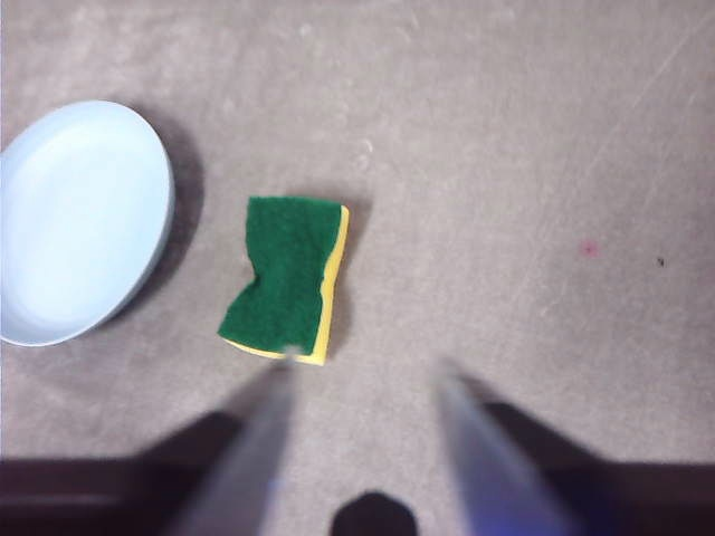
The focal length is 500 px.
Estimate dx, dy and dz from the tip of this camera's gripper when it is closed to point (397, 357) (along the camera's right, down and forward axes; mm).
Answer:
(18, 28, 191)

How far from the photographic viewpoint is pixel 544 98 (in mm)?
329

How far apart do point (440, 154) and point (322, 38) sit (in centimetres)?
14.5

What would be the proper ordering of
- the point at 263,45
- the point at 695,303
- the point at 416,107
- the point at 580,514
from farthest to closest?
the point at 263,45 → the point at 416,107 → the point at 695,303 → the point at 580,514

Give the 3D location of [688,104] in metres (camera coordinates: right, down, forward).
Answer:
(0.192, -0.097, 0.301)

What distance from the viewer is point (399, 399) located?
0.31 m

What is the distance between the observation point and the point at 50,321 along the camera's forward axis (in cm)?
38.5

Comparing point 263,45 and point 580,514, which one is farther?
point 263,45

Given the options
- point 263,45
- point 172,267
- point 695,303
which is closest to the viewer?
point 695,303

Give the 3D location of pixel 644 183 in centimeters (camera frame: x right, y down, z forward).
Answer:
(16.3, -4.9, 29.7)

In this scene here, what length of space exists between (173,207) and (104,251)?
0.07 m

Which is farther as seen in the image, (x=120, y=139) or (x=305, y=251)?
(x=120, y=139)

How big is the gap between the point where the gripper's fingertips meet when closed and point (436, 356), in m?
0.19

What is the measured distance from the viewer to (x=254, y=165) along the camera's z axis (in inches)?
15.09

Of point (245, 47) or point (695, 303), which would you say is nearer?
point (695, 303)

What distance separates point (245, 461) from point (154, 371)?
0.31m

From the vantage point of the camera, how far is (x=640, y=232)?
291 millimetres

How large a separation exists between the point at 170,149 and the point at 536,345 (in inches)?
12.51

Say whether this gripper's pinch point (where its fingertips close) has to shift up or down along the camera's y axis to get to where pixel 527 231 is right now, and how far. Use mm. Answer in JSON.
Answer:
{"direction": "up", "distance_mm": 51}

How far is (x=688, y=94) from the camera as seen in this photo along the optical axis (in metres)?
0.30

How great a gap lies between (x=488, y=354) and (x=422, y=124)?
163 mm

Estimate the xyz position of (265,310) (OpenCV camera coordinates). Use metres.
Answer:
(-0.063, 0.028, 0.315)

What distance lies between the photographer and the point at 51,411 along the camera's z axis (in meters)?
0.38

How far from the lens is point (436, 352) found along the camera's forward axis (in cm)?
30.9

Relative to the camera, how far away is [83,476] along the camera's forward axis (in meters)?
0.06

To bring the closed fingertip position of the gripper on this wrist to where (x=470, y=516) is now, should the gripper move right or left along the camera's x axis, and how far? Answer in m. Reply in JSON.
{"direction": "right", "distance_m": 0.020}

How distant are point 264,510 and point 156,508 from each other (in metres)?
0.05
